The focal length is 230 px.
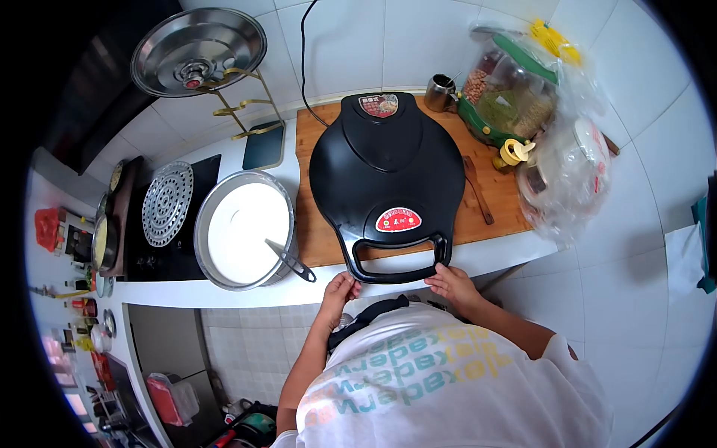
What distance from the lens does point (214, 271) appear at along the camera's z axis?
0.441 m

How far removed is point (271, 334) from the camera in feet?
3.980

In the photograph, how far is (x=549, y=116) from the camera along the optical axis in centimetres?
41.0

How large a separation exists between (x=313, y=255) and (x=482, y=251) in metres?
0.430

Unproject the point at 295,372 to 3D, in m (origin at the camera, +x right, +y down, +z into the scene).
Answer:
(-0.138, 0.249, 0.322)

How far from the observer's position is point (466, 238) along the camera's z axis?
54.5 cm

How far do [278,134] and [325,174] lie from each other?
0.333 metres

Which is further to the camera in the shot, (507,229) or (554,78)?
(507,229)

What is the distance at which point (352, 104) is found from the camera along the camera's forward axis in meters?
0.497

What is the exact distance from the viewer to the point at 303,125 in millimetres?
625

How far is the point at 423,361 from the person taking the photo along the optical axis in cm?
20.5

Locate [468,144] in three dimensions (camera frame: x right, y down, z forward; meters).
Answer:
(0.276, -0.252, 0.614)

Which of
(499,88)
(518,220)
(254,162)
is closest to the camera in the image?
(499,88)

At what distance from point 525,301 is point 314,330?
0.880 m

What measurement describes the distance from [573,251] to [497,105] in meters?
0.499

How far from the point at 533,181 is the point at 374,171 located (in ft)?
1.335

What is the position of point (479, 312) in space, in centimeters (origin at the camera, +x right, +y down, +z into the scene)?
(17.6, 14.1, 34.2)

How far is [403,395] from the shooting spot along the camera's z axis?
0.174 metres

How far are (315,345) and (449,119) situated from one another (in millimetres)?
711

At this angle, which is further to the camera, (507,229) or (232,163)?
(232,163)

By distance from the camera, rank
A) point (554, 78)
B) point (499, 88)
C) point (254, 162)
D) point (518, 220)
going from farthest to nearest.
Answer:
point (254, 162), point (518, 220), point (499, 88), point (554, 78)

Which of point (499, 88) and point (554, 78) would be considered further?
point (499, 88)

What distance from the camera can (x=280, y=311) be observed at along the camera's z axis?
4.099ft
